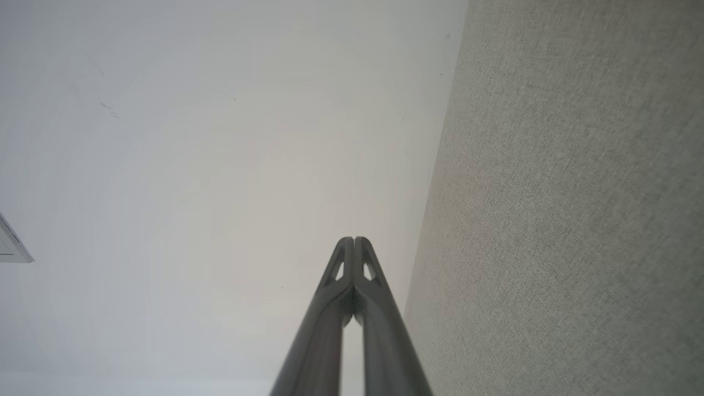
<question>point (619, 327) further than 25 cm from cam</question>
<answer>no</answer>
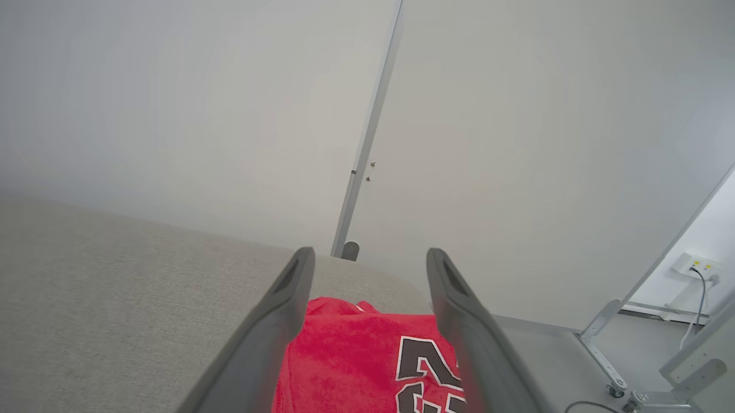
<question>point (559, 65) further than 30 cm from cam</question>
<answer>yes</answer>
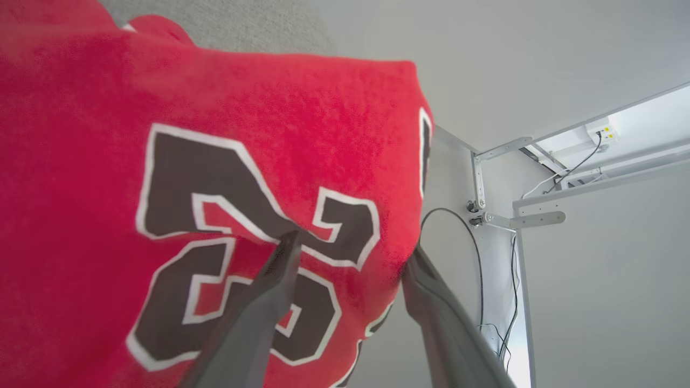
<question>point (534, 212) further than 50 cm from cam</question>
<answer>yes</answer>
